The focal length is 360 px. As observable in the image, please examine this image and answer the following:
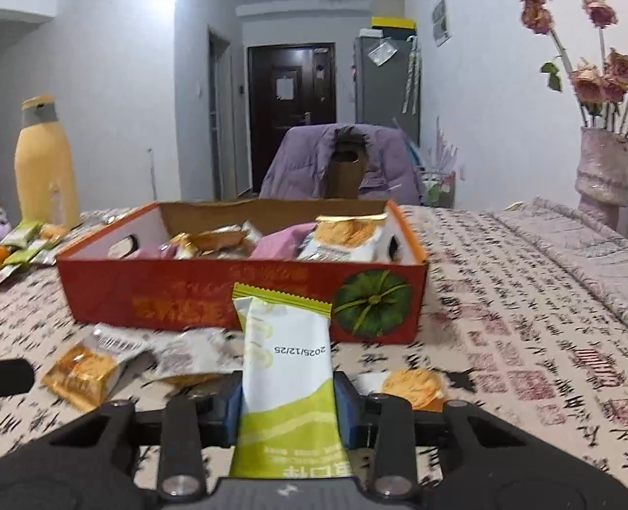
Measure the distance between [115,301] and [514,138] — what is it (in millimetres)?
1459

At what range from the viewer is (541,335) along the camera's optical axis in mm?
283

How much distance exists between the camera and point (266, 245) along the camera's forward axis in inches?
13.02

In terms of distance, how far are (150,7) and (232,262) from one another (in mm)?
3177

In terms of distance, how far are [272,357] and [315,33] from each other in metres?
5.02

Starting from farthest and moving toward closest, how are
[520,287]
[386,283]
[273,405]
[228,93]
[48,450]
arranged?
1. [228,93]
2. [520,287]
3. [386,283]
4. [273,405]
5. [48,450]

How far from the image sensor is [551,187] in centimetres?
98.3

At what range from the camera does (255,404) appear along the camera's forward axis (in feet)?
0.38

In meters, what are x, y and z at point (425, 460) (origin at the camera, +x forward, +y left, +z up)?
(0.164, -0.062, -0.108)

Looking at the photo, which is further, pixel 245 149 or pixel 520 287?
pixel 245 149

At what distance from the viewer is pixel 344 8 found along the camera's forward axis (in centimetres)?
384.2

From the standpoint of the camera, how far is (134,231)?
415 mm

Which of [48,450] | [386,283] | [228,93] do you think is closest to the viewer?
[48,450]

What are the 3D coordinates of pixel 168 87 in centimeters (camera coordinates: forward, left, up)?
(251.4, 113.0, 137.7)

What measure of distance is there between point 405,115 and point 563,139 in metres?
2.23

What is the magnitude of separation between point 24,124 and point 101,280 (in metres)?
0.59

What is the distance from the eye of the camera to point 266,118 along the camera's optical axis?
4643 millimetres

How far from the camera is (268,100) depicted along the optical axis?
4560 mm

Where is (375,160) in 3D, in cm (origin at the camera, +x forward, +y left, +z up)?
(125.7, -22.1, 33.9)

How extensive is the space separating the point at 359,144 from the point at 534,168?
25.50 inches

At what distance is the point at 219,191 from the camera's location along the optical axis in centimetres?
382.8

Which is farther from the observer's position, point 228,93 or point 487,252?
point 228,93
